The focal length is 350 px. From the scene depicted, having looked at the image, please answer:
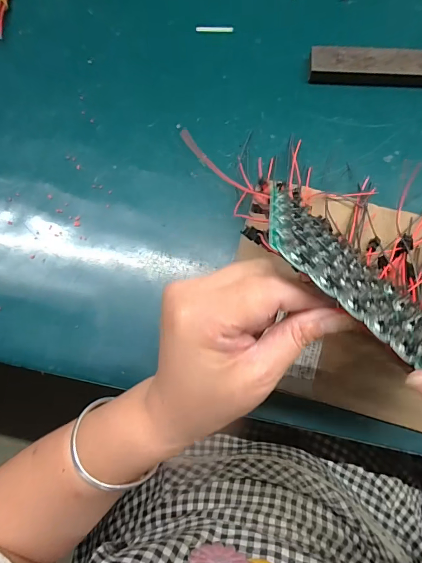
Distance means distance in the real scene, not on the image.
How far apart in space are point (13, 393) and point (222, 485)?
1.078 metres

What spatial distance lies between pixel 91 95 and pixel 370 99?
29.7 centimetres

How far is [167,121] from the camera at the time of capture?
37.9cm

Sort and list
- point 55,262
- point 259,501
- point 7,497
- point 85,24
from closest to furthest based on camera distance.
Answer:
point 7,497 → point 259,501 → point 55,262 → point 85,24

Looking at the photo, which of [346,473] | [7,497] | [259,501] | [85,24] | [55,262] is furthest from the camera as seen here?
[85,24]

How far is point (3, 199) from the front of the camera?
0.357 metres

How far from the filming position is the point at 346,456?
0.381 meters

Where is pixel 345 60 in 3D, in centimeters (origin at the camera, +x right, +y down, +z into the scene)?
(13.8, -22.5, 37.3)

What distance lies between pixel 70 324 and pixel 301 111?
0.317m

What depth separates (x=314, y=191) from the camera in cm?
34.3

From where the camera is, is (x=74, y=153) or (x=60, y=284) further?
(x=74, y=153)

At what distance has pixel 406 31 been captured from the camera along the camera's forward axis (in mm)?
406

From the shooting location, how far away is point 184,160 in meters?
0.363

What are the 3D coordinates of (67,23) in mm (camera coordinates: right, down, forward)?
(-163, -292, 417)

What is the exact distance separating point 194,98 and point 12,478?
0.385 metres

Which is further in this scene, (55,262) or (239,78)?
(239,78)

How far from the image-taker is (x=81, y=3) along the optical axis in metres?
0.424

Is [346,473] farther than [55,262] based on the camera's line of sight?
Yes

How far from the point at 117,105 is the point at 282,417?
1.180ft

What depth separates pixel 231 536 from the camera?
0.250 metres

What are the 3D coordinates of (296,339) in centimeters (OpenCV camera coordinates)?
(4.4, 3.0, 17.7)

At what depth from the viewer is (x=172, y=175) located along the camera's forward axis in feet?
1.178

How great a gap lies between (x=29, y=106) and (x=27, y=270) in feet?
0.604
